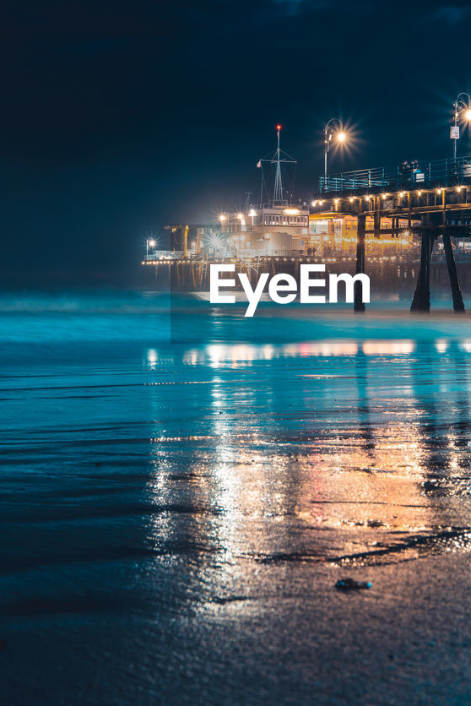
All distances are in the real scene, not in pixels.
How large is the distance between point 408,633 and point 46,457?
6168mm

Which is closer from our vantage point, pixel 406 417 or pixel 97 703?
pixel 97 703

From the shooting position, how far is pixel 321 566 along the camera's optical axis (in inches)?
230

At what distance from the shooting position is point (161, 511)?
745cm

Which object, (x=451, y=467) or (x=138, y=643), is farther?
(x=451, y=467)

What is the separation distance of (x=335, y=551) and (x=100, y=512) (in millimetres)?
2240

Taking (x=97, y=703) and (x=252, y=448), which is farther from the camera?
(x=252, y=448)

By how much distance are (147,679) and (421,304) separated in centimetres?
5548

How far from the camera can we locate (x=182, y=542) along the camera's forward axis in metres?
6.48

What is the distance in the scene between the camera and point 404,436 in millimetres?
11442

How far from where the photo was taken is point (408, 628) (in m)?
4.72

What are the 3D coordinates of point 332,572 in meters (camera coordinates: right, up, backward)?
(0.63, -1.43, -5.70)

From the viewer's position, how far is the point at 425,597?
518 cm

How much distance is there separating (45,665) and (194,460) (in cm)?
556

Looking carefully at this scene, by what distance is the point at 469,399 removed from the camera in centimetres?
1546

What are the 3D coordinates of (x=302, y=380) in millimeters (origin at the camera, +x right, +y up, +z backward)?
(1481, -598, -18935)

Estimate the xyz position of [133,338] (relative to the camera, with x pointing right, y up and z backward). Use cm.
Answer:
(-415, 62, -3544)

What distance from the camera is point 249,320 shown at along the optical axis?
48499 mm

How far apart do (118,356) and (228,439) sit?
48.9 feet

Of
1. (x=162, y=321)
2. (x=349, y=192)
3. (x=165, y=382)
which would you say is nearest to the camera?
(x=165, y=382)

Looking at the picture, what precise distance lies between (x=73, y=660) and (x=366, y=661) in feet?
4.71

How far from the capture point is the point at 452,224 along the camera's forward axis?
57.3 m

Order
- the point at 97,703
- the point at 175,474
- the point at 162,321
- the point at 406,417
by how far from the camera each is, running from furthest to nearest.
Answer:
the point at 162,321, the point at 406,417, the point at 175,474, the point at 97,703
